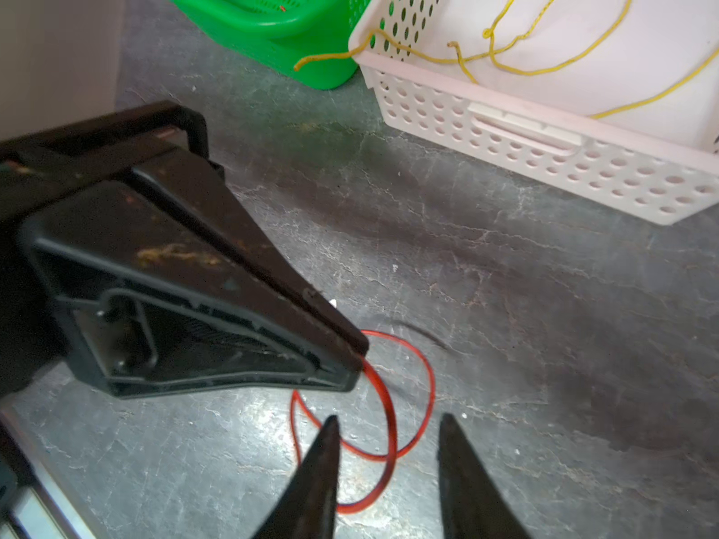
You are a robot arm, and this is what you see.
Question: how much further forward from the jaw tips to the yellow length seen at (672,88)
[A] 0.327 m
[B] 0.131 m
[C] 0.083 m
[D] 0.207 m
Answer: [D]

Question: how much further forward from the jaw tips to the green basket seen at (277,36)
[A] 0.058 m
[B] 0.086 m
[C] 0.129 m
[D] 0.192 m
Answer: [D]

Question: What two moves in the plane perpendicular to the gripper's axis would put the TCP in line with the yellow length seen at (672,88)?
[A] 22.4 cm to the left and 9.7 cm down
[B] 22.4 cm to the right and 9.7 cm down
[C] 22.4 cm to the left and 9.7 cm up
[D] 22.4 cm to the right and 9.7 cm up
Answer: [D]

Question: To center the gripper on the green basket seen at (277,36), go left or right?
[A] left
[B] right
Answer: [A]

